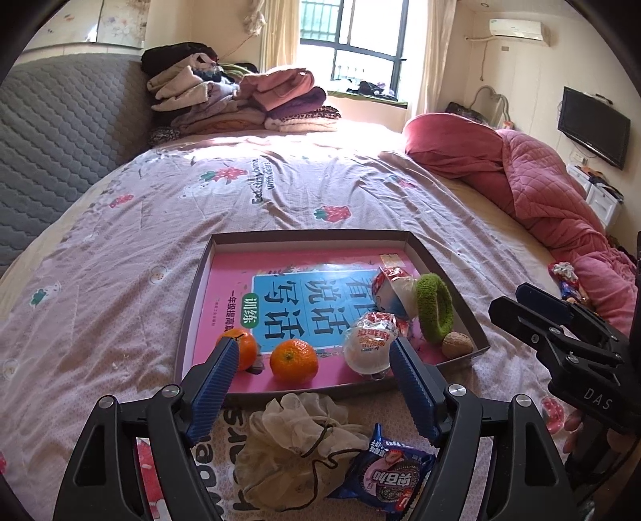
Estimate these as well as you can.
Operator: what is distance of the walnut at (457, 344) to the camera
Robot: about 208 mm
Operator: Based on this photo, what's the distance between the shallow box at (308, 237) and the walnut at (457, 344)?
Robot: about 240 mm
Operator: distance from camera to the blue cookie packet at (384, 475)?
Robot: about 125 mm
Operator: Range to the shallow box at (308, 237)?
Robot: about 351 mm
